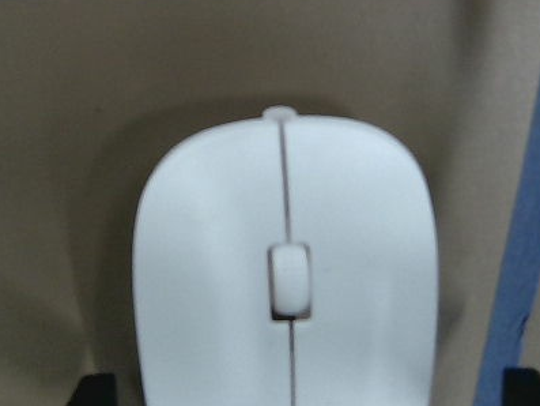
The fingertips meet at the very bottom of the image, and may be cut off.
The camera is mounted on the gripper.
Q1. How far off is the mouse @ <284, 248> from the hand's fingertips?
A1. approximately 6.0 centimeters

